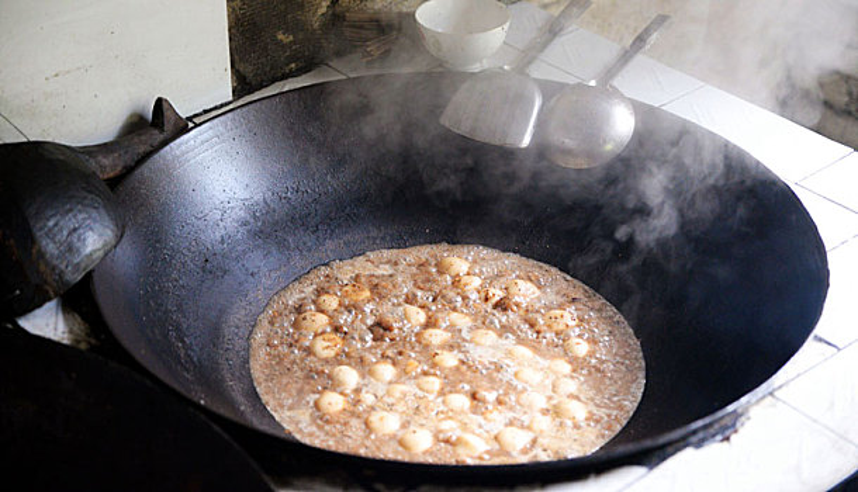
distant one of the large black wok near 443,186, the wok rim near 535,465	the large black wok
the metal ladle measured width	10 centimeters
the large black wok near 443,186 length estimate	84 centimeters
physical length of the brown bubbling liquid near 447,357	44 centimeters
